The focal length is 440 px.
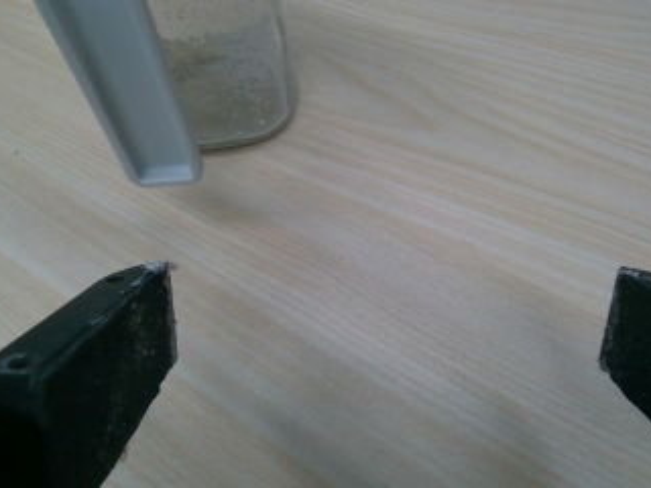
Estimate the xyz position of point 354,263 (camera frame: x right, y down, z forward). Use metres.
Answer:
(0.010, 0.006, 0.143)

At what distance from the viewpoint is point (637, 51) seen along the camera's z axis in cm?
20.1

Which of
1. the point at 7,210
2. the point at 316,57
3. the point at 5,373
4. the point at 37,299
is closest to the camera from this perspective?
the point at 5,373

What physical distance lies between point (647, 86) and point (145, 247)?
0.215 metres

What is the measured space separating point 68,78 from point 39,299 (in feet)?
0.404

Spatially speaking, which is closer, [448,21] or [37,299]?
[37,299]

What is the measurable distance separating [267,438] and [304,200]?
8.1 cm

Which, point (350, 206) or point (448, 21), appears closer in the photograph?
point (350, 206)

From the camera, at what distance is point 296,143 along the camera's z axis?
0.582ft

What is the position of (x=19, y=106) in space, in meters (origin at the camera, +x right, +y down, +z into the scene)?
(-0.136, -0.061, 0.201)

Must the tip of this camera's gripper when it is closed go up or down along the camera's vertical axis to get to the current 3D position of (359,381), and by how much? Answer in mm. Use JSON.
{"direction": "down", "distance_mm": 31}

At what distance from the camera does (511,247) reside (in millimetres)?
142

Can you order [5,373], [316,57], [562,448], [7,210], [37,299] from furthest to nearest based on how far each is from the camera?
[316,57]
[7,210]
[37,299]
[562,448]
[5,373]

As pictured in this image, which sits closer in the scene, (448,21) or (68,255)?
(68,255)

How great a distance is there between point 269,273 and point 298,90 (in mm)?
96

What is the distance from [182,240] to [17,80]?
13.7cm

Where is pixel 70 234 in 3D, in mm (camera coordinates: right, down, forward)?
(-89, -3, 157)

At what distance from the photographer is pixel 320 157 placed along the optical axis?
172 mm

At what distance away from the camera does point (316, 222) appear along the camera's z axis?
154 mm

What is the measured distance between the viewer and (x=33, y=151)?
0.602 ft

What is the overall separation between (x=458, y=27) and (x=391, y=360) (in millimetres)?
181

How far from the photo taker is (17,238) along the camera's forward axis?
15.7cm

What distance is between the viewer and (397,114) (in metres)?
0.184

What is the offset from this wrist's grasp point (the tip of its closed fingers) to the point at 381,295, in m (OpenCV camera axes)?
(0.004, 0.009, 0.023)

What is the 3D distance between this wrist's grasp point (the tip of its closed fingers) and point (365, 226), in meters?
0.041

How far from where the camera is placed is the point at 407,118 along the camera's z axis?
0.182m

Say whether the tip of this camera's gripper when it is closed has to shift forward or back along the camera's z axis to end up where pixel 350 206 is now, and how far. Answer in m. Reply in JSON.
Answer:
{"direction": "forward", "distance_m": 0.045}
